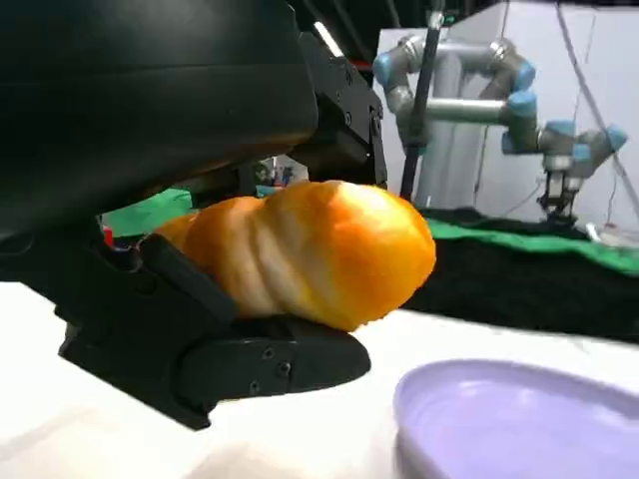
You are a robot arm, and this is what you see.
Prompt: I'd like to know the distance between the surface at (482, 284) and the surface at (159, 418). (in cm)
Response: Approximately 65.3 centimetres.

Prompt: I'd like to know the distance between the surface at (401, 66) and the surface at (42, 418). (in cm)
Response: Approximately 166.2 centimetres.

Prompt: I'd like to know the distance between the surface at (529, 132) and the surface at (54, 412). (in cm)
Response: Approximately 125.1 centimetres.

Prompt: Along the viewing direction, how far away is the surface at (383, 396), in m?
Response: Approximately 0.282 metres.

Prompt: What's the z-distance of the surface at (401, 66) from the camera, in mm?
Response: Approximately 1587 millimetres.

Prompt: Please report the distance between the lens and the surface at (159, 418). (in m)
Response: Approximately 0.225 metres.

